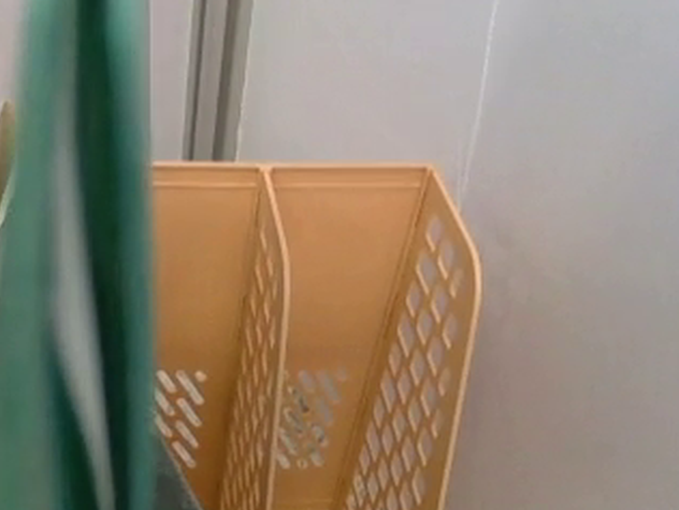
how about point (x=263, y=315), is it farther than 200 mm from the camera yes
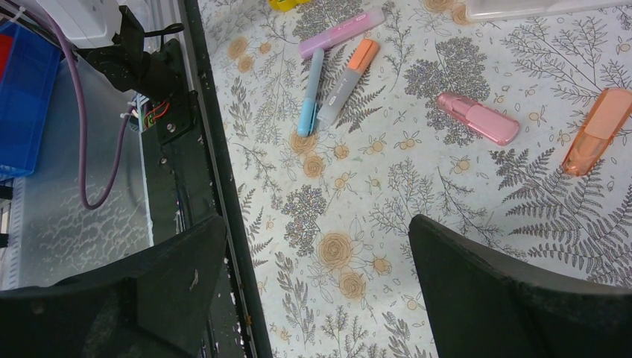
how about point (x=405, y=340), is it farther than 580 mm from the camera no
